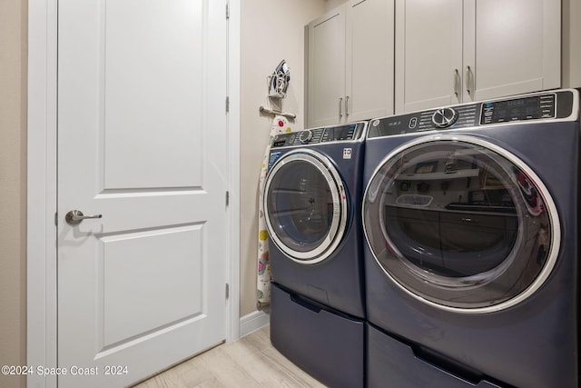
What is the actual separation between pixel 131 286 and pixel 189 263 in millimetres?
304

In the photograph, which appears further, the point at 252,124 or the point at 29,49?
the point at 252,124

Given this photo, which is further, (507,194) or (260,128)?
(260,128)

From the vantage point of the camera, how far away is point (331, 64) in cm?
191

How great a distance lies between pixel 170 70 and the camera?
1.42 metres

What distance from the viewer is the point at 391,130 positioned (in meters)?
1.11

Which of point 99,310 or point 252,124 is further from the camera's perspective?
point 252,124

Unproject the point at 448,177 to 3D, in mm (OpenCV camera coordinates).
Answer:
(564, -58, 935)

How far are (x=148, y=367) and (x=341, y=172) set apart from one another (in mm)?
1422

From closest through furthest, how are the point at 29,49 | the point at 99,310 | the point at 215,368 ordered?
the point at 29,49 < the point at 99,310 < the point at 215,368

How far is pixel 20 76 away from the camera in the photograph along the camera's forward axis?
1.04 metres

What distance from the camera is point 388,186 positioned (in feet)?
3.51

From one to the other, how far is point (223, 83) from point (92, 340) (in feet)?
5.01

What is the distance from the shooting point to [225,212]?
5.52 ft

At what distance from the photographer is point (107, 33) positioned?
122 centimetres

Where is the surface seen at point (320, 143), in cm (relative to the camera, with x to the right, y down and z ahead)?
(15, -27, 137)

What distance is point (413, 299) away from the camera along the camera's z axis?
1.01m

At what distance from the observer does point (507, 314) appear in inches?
32.3

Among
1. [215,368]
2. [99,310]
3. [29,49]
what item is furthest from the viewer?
[215,368]

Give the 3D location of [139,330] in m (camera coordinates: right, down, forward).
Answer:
(-0.78, 0.70, 1.35)

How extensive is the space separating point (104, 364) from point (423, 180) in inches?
65.0

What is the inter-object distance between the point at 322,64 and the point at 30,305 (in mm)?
2139

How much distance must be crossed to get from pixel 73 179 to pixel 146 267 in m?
0.54
